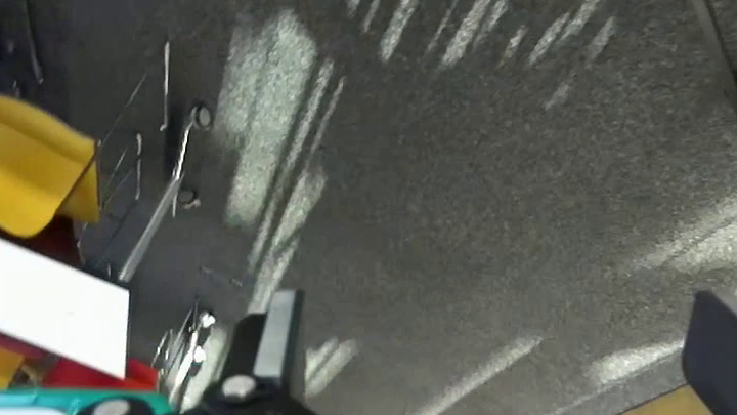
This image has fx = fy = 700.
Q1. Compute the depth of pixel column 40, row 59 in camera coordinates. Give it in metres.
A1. ~2.372 metres

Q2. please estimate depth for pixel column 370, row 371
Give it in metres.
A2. ~3.681 metres

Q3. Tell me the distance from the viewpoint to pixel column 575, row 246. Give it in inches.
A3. ~93.8 inches

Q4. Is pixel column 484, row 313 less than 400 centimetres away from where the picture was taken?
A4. Yes

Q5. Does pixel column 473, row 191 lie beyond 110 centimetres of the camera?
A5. Yes

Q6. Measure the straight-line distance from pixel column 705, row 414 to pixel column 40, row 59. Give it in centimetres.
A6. ~278.3 centimetres

